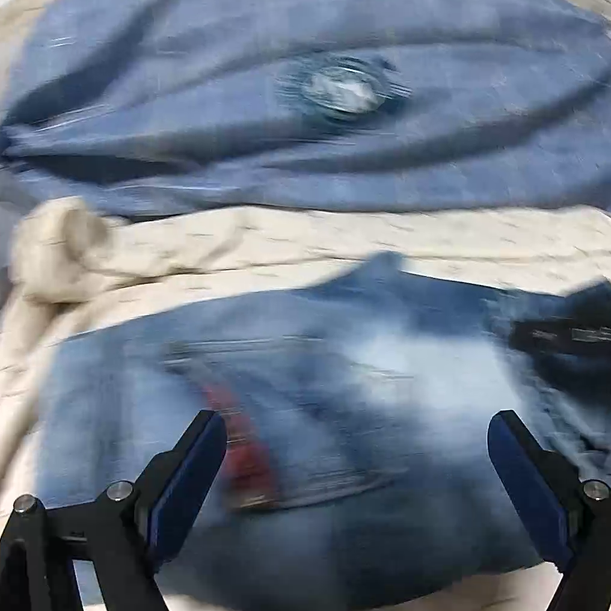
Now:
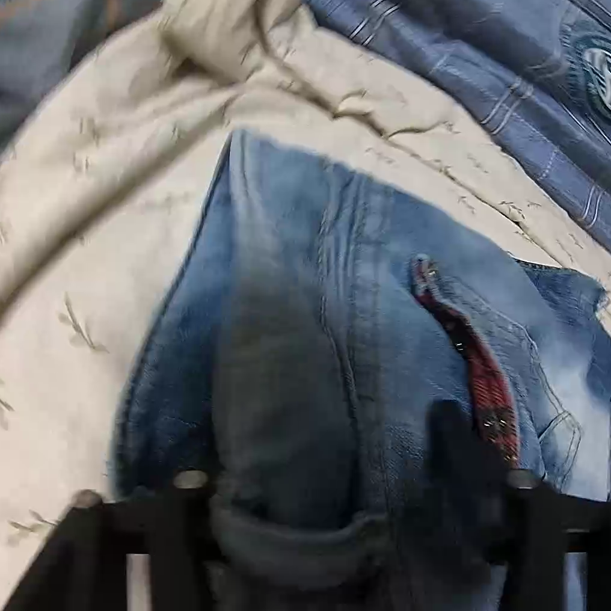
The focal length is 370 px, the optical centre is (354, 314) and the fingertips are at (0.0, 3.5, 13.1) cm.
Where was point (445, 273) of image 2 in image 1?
[191, 343]
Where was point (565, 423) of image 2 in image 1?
[369, 381]
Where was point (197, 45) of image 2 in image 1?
[48, 293]
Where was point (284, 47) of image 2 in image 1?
[108, 257]
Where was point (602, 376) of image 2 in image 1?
[454, 316]
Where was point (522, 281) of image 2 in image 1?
[291, 303]
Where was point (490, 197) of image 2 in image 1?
[294, 255]
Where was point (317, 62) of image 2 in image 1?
[130, 254]
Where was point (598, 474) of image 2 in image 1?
[479, 399]
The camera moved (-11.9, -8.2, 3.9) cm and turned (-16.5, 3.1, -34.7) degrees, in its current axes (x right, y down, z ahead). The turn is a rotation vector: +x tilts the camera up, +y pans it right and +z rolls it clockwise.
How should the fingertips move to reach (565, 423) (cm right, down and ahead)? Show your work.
Same point in image 1: (369, 381)
Lens distortion: too large to triangulate
Depth ≈ 17.5 cm
Right of the camera ≈ 11.7 cm
Down from the camera ≈ 6.0 cm
Offset = (right, down, depth) - fingertips = (11.7, 6.0, 17.5) - (0.0, 3.5, 13.1) = (11.7, 2.5, 4.4) cm
Between the fingers? no
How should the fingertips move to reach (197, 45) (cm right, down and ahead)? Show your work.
Same point in image 1: (48, 293)
Lens distortion: too large to triangulate
Depth ≈ 15.8 cm
Right of the camera ≈ -9.1 cm
Down from the camera ≈ -15.7 cm
Offset = (right, down, depth) - fingertips = (-9.1, -15.7, 15.8) - (0.0, 3.5, 13.1) = (-9.1, -19.2, 2.7) cm
Between the fingers? no
